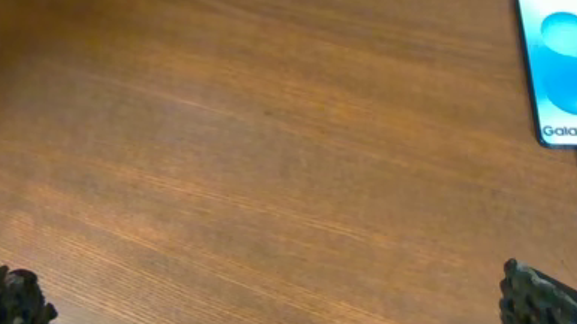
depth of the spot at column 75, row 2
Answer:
0.476 m
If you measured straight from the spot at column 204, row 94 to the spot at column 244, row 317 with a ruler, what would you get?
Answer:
0.195 m
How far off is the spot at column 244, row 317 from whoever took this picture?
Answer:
0.384 m
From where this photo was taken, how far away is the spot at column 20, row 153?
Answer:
0.431 m
